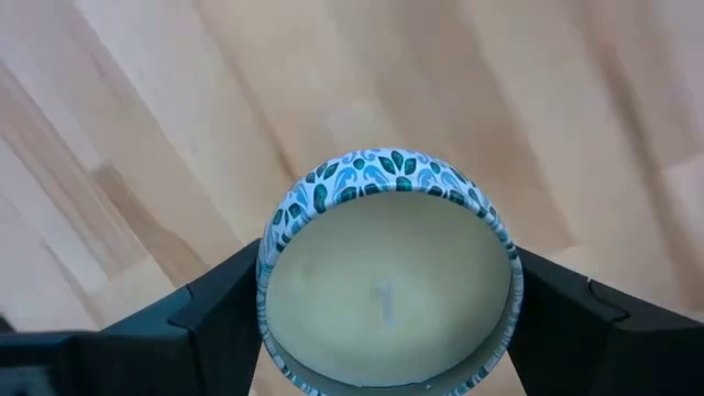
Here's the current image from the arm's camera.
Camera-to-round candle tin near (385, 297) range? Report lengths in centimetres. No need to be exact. 9
